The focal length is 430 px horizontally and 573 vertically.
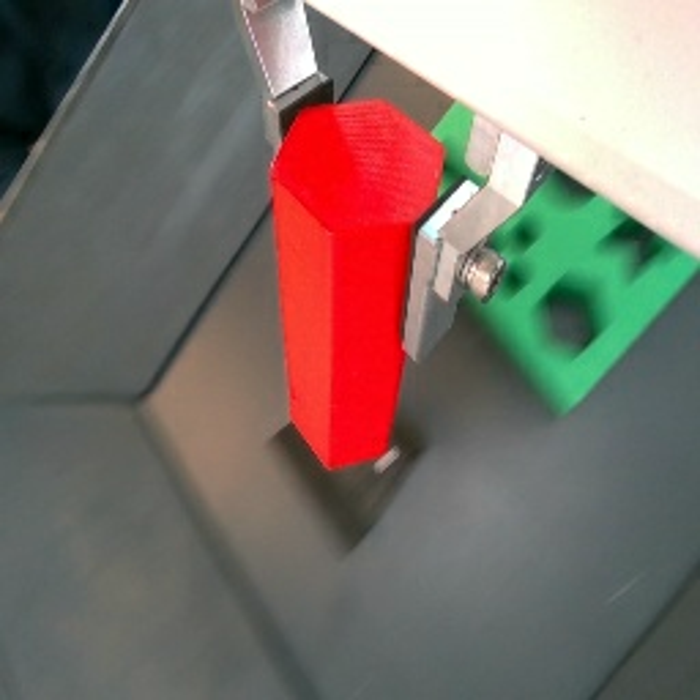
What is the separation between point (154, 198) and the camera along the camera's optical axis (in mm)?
490

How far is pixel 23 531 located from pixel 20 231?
0.803 ft

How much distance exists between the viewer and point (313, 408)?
0.526 ft

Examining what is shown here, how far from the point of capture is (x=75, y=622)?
0.413 m

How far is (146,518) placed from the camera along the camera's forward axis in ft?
1.566

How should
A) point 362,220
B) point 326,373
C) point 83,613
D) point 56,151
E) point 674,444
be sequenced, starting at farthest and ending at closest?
point 56,151 > point 83,613 > point 674,444 > point 326,373 > point 362,220

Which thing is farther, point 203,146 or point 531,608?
point 203,146

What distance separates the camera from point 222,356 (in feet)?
1.707

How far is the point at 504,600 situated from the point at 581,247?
0.811 feet

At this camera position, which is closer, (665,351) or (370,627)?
(665,351)

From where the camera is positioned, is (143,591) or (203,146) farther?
(203,146)

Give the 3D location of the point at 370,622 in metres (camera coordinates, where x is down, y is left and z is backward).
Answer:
(0.205, -0.029, -0.426)

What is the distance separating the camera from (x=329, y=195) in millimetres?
116

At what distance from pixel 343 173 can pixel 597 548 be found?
1.241ft

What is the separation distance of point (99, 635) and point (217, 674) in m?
0.117

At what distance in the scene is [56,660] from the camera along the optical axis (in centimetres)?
39.4

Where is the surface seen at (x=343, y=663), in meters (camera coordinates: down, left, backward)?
(0.238, -0.001, -0.429)

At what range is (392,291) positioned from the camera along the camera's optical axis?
124mm

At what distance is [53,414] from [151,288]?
0.542ft

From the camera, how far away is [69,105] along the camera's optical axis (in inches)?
17.70

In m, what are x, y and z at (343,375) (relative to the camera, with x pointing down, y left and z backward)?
(0.007, 0.000, -0.143)

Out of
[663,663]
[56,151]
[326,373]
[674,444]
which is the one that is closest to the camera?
[326,373]

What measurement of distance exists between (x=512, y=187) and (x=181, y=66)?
18.76 inches
